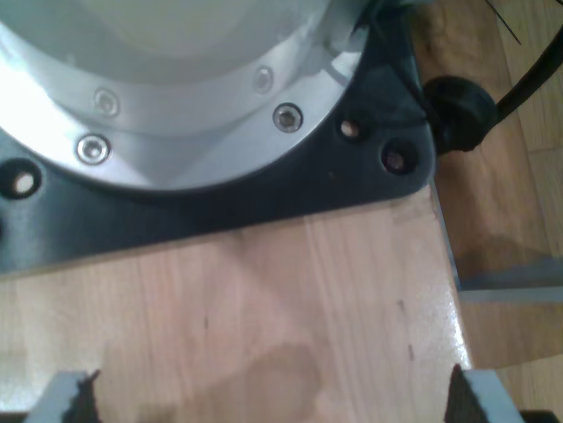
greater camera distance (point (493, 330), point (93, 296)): point (493, 330)
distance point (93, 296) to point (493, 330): 94.0 centimetres
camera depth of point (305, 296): 17.9 centimetres
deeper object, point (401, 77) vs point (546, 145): point (546, 145)
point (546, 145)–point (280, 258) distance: 103.0 centimetres
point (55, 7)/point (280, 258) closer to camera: point (55, 7)
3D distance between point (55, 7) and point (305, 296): 11.7 centimetres
